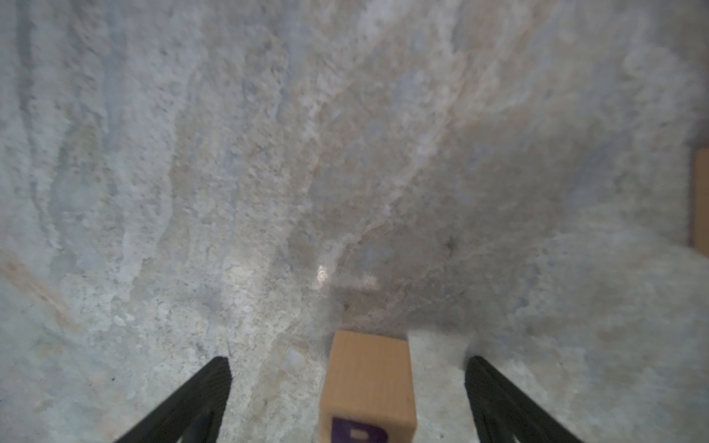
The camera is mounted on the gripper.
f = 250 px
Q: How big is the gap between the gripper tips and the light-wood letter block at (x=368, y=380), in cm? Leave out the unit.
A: 1.5
